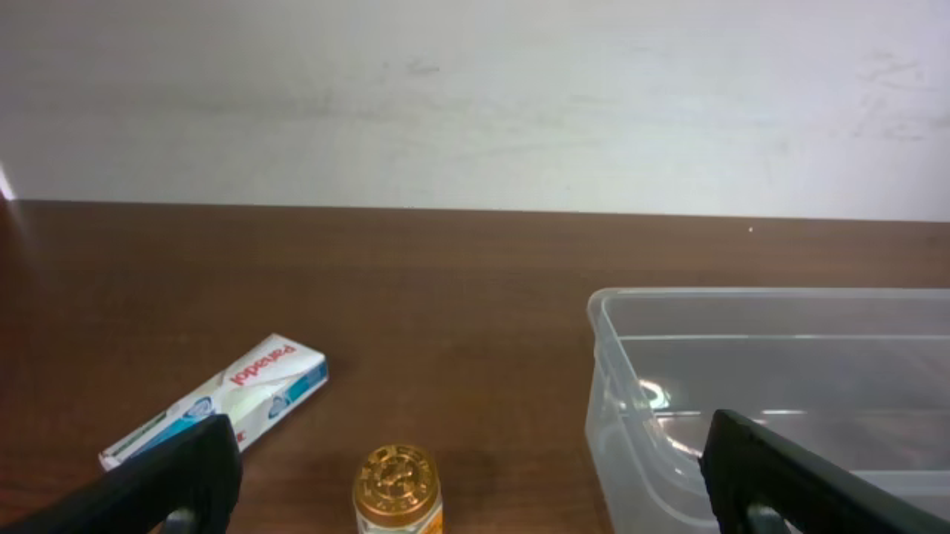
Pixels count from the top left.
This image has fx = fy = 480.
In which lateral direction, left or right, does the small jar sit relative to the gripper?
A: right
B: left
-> B
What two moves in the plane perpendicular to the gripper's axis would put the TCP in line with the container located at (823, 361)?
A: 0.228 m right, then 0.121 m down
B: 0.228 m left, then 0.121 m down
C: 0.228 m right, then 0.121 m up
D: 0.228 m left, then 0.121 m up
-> A
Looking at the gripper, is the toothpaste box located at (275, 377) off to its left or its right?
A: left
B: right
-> A
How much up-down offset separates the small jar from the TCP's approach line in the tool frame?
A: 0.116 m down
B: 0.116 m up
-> A
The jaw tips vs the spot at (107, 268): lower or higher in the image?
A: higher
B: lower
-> B
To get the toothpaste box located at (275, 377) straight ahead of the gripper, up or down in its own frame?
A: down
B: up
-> A
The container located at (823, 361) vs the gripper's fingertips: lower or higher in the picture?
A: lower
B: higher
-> B
